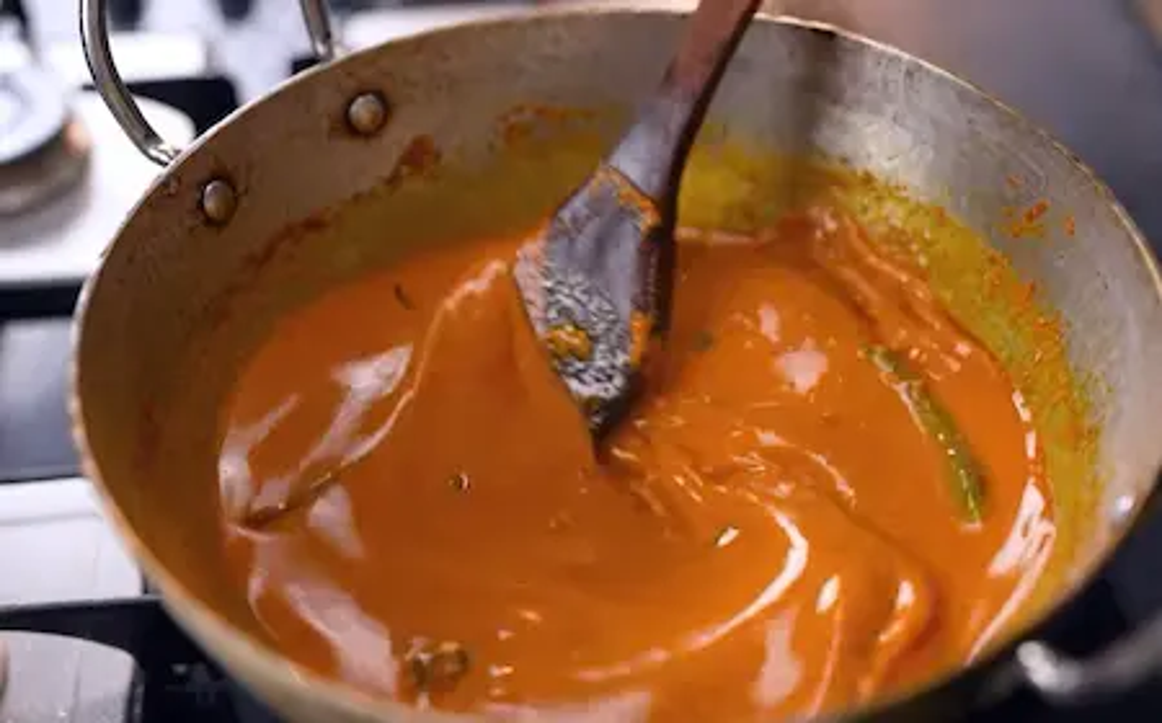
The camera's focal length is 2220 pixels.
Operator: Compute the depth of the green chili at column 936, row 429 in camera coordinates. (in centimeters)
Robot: About 56.9 cm
